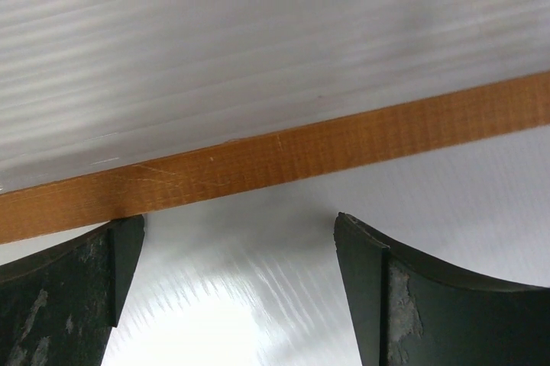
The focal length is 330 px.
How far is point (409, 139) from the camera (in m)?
0.142
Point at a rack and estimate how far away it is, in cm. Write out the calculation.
Location: (241, 171)
Edge pixels: (239, 140), (249, 189)
Span in the image = √((249 - 239)² + (189 - 140)²) = 50 px
Actual span ≈ 2.2 cm
Distance = focal length × actual span / span in the image = 330 × 2.2 / 50 = 14.5 cm
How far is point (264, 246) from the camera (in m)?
0.152
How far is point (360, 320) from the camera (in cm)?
11.6
